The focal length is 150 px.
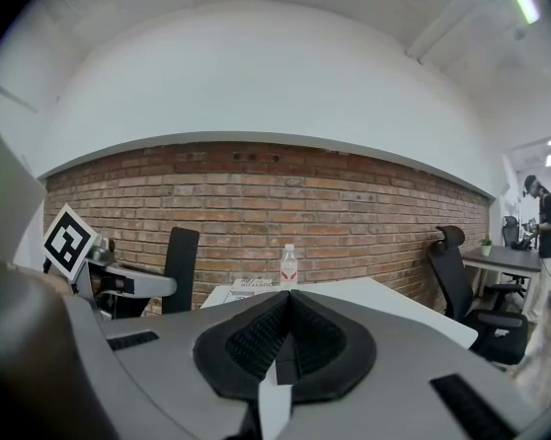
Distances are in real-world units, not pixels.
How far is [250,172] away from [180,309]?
0.632m

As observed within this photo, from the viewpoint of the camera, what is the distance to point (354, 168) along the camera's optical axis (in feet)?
2.406

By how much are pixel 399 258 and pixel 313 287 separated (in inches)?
23.69

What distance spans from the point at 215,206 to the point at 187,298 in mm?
548

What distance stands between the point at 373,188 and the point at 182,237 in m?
0.901

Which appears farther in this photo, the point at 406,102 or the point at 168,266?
the point at 406,102

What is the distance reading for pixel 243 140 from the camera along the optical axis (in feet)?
2.125

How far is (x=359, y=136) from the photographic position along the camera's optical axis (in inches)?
23.21

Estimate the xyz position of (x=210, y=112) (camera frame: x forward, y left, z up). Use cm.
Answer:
(54.8, 29.0, 46.3)

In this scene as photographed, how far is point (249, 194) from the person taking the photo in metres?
0.702

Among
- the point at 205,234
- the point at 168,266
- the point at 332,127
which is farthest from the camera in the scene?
the point at 205,234

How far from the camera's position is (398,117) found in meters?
0.607

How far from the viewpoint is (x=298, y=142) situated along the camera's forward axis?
2.105 feet

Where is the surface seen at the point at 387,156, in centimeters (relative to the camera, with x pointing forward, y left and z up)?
(64.6, -60.3, 34.9)

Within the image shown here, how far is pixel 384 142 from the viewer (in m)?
0.597

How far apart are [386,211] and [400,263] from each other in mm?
359

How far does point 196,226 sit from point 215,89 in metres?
0.659

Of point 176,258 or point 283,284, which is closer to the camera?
point 176,258

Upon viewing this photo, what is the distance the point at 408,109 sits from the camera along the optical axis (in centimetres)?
61.5

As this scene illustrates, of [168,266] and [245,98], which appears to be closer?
[168,266]

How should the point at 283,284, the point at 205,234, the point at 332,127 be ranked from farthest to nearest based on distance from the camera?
the point at 205,234, the point at 332,127, the point at 283,284

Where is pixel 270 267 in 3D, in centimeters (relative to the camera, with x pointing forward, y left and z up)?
(70.1, 2.8, -23.0)

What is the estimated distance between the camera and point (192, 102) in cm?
53.9
